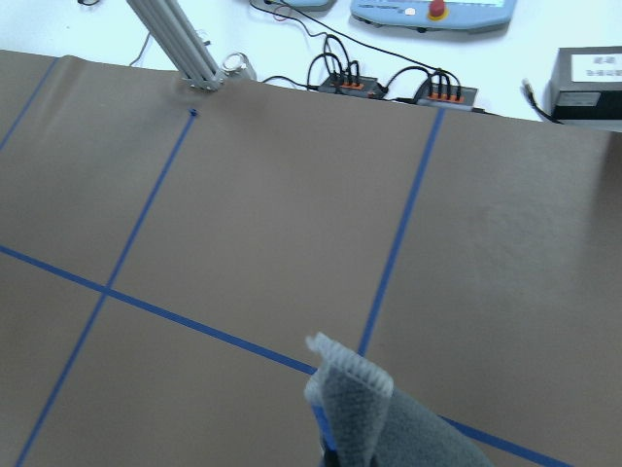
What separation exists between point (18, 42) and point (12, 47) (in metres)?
0.023

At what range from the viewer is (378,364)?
529 mm

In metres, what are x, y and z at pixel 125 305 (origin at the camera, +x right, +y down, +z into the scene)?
(-0.271, 0.108, 0.655)

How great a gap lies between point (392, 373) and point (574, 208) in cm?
29.4

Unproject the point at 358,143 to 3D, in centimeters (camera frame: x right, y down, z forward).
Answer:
(6.7, -12.9, 65.7)

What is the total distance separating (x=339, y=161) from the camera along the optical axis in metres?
0.653

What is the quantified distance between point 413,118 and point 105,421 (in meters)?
0.592

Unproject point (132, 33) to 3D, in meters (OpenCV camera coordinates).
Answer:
(-0.429, -0.474, 1.072)

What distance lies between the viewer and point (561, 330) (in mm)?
491

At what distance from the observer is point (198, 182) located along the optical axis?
709mm

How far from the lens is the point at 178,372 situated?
0.592 meters

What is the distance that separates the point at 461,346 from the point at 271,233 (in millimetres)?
289

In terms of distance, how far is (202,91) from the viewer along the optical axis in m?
0.783

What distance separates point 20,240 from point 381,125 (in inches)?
24.84

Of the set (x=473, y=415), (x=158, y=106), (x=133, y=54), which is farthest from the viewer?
(x=133, y=54)

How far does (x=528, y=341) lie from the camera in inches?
19.54

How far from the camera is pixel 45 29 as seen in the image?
3.872 feet

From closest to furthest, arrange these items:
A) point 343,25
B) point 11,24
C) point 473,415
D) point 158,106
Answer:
point 473,415 < point 158,106 < point 343,25 < point 11,24

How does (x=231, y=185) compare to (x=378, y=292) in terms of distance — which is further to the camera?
(x=231, y=185)

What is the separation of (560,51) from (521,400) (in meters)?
0.510

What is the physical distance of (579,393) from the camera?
464 millimetres

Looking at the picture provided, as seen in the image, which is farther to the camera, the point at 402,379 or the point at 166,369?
the point at 166,369

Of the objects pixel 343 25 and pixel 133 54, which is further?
pixel 133 54
